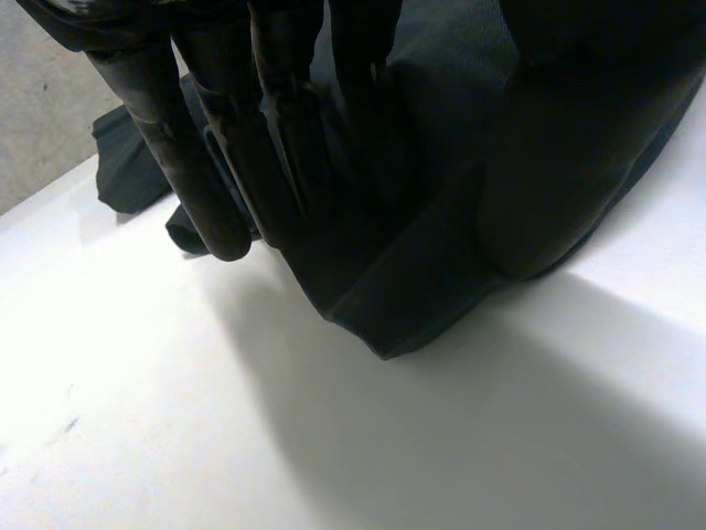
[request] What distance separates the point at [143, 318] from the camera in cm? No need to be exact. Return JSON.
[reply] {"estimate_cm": 29}
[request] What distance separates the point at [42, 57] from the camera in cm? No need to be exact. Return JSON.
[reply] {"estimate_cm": 57}
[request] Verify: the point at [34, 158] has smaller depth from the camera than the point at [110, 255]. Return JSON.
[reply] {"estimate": false}
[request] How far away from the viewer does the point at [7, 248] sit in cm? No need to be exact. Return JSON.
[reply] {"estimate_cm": 52}
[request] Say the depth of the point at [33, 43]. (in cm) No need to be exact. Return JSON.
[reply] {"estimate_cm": 56}
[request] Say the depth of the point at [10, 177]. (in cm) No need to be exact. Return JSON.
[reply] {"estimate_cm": 59}
